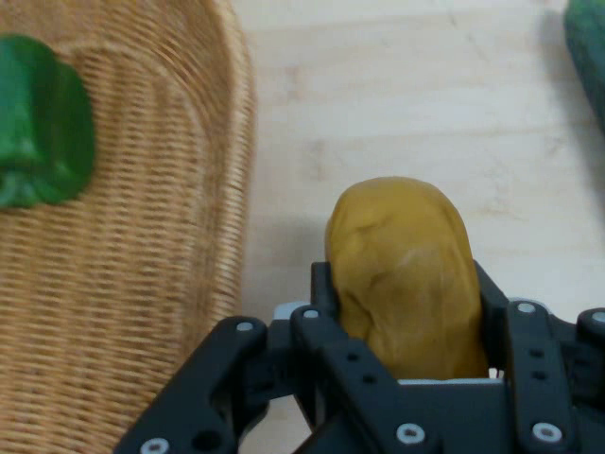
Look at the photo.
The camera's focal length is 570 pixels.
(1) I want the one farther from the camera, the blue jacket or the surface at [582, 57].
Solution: not in frame
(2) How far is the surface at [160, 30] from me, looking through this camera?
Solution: approximately 12.4 inches
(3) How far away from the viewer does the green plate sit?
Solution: no green plate in view
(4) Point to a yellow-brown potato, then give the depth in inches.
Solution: [406, 274], 6.5 inches
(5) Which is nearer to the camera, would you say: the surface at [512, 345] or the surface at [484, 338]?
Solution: the surface at [512, 345]
